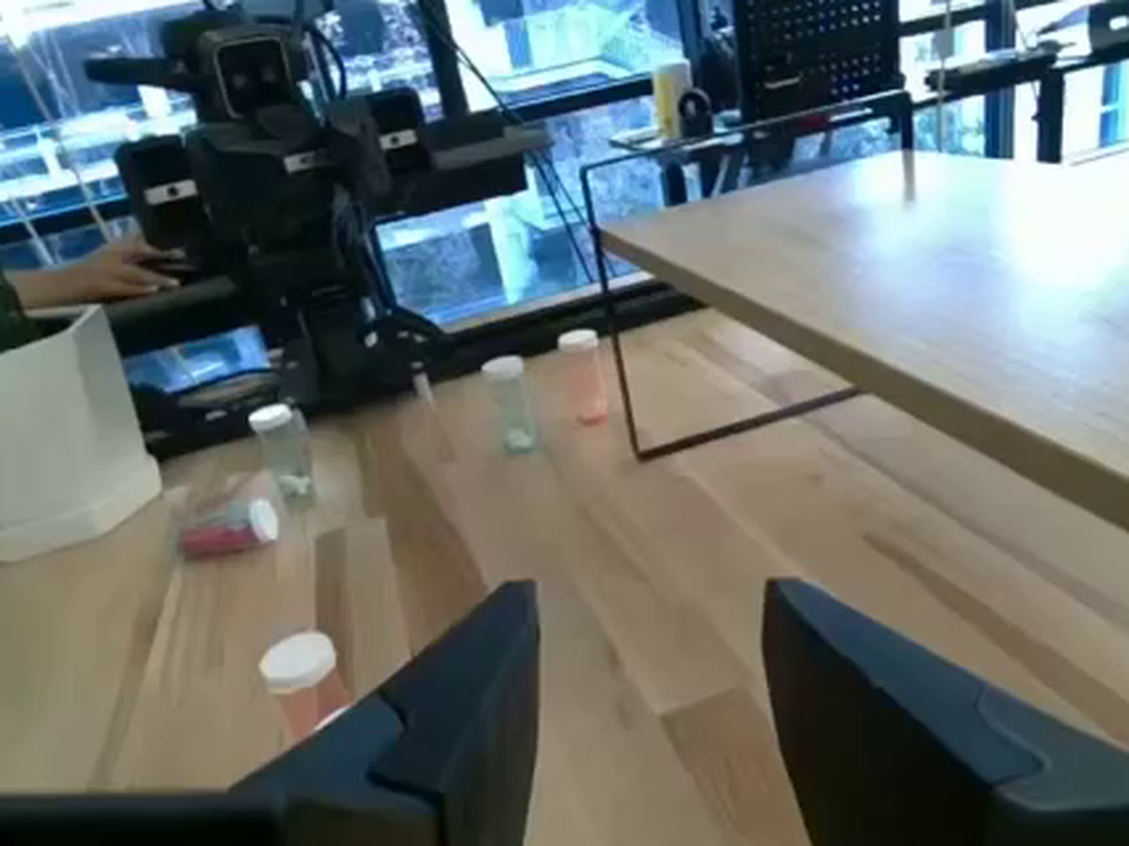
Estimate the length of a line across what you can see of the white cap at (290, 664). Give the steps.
True span ≈ 2.6 cm
Endpoints: (262, 674), (335, 650)
Span in pixels = √((335 - 262)² + (674 - 650)²) = 77 px
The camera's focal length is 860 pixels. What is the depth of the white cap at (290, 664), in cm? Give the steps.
Depth = focal length × true span / span in pixels = 860 × 2.6 / 77 = 29.0 cm
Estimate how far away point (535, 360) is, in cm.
74.0
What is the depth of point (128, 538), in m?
0.573
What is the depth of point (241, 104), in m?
0.539
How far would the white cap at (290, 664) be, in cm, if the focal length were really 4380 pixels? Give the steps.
Depth = focal length × true span / span in pixels = 4380 × 2.6 / 77 = 147.9 cm
